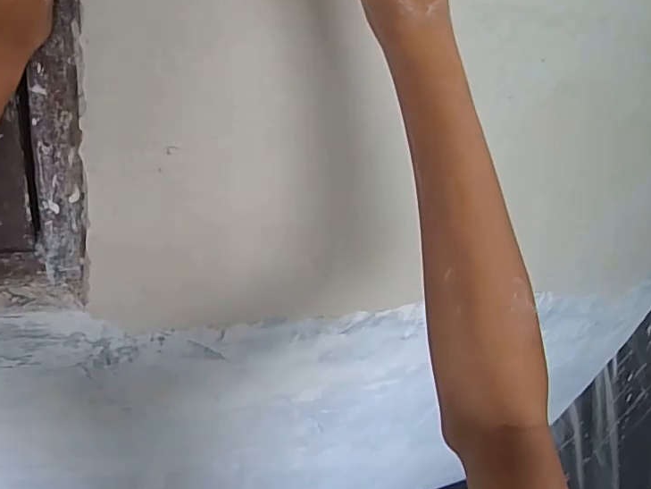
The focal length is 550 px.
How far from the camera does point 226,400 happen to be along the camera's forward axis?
0.567m

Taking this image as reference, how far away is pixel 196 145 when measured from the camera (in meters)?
0.346

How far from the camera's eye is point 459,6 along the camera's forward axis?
0.340 metres

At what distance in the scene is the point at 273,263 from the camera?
17.69 inches

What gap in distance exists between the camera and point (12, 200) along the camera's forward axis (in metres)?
0.359

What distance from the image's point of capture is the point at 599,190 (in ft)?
1.840

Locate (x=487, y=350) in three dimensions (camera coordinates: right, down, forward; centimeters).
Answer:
(8.7, 5.5, 27.8)

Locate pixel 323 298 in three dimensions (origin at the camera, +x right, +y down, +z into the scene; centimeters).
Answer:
(-0.1, 4.9, 50.4)

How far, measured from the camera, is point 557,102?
445 mm

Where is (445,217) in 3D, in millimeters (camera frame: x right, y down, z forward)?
(59, -12, 262)

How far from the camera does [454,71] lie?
231 millimetres

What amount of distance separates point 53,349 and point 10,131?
0.206 m

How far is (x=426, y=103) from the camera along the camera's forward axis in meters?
0.238
